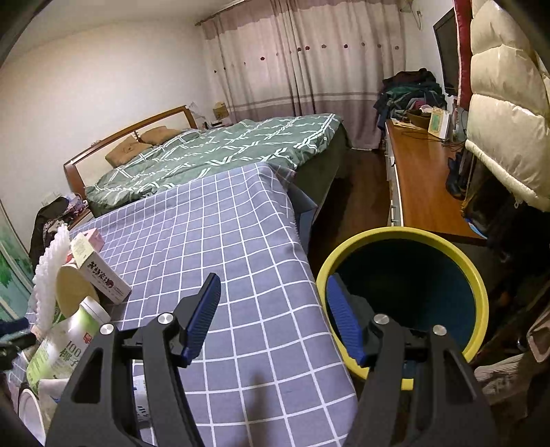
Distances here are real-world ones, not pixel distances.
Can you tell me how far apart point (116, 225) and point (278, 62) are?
117.63 inches

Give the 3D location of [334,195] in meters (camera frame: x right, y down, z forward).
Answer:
(0.560, -0.271, 1.843)

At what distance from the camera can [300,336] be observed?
0.476 ft

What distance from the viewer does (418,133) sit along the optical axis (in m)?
1.097

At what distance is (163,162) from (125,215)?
1.440m

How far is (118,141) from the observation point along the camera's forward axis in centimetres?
179.1

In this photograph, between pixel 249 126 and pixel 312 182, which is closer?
pixel 312 182

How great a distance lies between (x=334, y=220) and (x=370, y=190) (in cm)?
58.4

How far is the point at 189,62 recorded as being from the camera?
2380mm

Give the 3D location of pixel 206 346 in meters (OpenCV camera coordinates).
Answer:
(-0.056, 0.102, 0.149)

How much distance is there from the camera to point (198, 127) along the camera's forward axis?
9.507 ft

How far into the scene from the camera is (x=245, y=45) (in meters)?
2.239

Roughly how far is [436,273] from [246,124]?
2.126m

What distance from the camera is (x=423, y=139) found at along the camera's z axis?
0.994m

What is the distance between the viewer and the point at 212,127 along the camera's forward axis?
119.99 inches

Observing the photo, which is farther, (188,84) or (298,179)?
(188,84)
